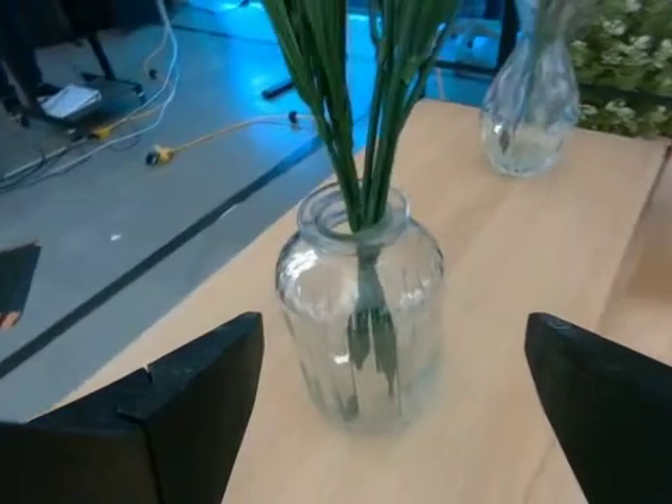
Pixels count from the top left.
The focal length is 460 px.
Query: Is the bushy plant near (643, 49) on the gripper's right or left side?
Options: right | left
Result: right
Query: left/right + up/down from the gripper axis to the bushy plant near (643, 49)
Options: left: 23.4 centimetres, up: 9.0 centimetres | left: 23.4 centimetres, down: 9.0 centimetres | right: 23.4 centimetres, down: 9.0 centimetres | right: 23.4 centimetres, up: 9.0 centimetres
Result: right: 23.4 centimetres, up: 9.0 centimetres
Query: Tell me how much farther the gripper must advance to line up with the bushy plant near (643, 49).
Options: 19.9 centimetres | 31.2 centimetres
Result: 31.2 centimetres
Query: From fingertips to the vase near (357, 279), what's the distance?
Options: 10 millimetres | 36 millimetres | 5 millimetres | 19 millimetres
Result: 36 millimetres
